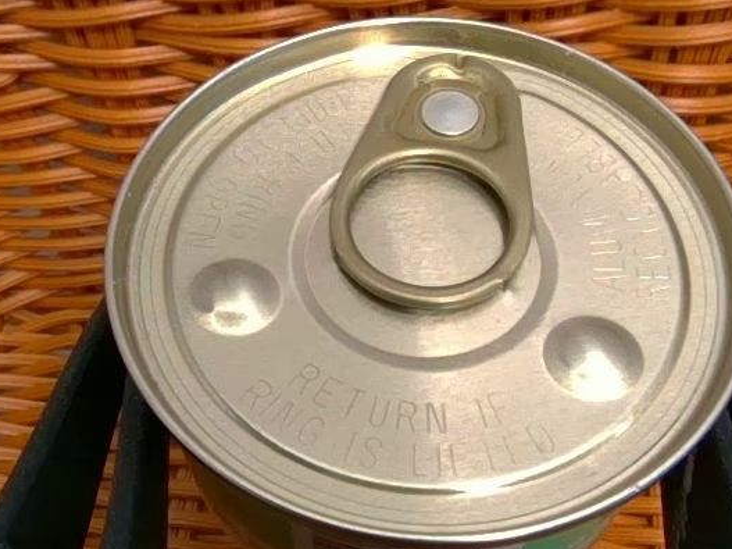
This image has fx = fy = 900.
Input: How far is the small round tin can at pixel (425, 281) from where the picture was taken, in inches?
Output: 3.7 in
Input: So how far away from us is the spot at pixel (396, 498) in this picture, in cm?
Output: 8.4 cm
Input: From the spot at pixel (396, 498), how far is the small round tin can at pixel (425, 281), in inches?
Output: 0.9 in
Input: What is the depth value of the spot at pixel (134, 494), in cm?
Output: 8.8 cm
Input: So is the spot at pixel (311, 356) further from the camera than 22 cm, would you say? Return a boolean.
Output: False
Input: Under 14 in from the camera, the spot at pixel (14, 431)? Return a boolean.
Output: True
